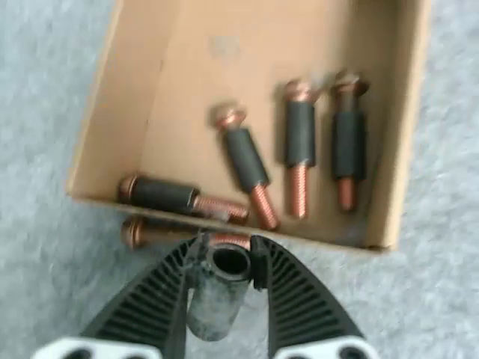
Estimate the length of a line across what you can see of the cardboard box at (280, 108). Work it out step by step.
Physical size ≈ 15.0 cm
Opposite edges: (95, 84), (413, 126)
Size in the image = sqrt((413 - 95)^2 + (126 - 84)^2) = 321 px
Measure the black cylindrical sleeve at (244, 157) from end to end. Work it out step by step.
Physical size ≈ 3.4 cm
Opposite edges: (232, 129), (256, 185)
Size in the image = sqrt((256 - 232)^2 + (185 - 129)^2) = 61 px
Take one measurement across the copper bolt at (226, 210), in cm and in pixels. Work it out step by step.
Physical size ≈ 3.1 cm
Opposite edges: (193, 202), (247, 215)
Size in the image = sqrt((247 - 193)^2 + (215 - 202)^2) = 56 px
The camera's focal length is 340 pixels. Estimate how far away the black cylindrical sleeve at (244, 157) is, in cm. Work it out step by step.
Distance = focal length * physical size / size in the image = 340 * 3.4 / 61 = 19.0 cm
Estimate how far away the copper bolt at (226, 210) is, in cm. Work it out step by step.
Distance = focal length * physical size / size in the image = 340 * 3.1 / 56 = 18.8 cm
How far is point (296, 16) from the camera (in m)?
0.21
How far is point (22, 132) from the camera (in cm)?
23.9
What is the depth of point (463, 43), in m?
0.19
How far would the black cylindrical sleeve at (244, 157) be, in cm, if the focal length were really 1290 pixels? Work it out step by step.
Distance = focal length * physical size / size in the image = 1290 * 3.4 / 61 = 71.9 cm
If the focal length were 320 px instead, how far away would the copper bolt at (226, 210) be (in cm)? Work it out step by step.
Distance = focal length * physical size / size in the image = 320 * 3.1 / 56 = 17.7 cm
